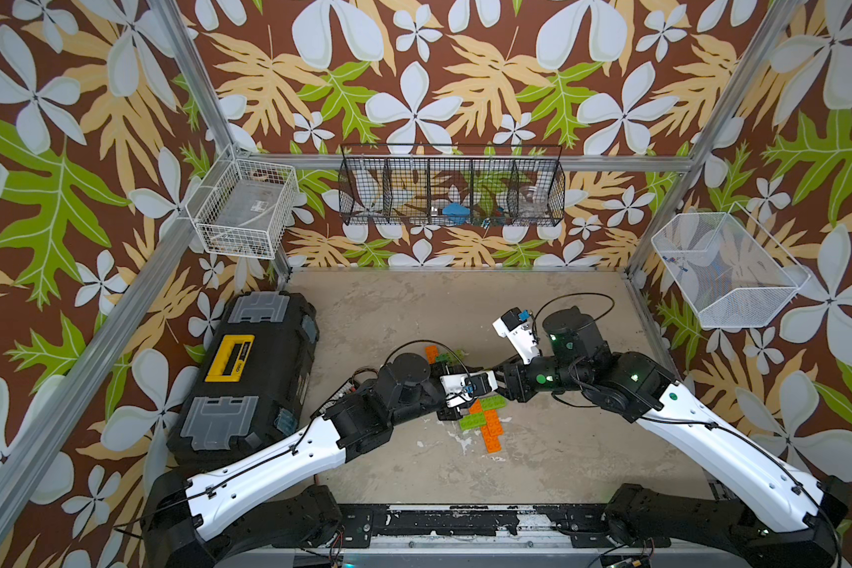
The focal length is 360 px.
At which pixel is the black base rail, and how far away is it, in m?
(587, 525), 0.755 m
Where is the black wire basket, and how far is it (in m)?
(503, 185), 0.988 m
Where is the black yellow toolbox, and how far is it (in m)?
(247, 397), 0.751 m
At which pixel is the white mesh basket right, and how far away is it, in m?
(716, 259), 0.894 m
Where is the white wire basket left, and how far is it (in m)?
(241, 208), 0.867 m
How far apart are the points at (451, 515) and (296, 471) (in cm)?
44.4
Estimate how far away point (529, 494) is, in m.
0.807
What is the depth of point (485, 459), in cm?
84.9
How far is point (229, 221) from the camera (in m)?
0.845
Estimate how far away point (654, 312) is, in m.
1.156
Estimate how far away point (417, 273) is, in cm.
124.0
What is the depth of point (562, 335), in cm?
51.0
